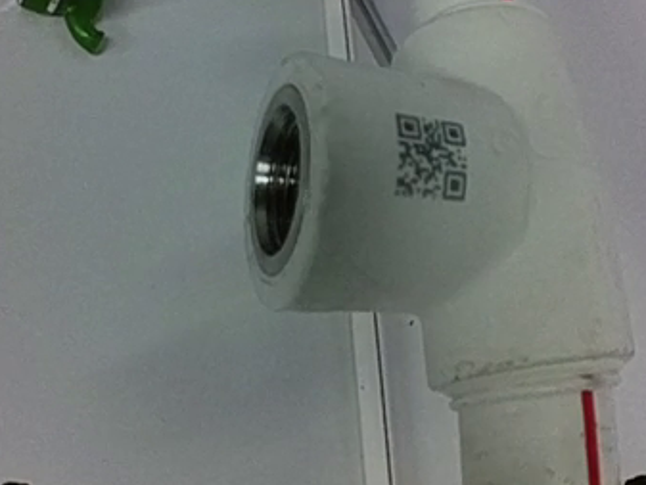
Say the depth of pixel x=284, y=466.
47.3 cm
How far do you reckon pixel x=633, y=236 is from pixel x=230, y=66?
38.1 cm
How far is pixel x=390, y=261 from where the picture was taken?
9.0 cm
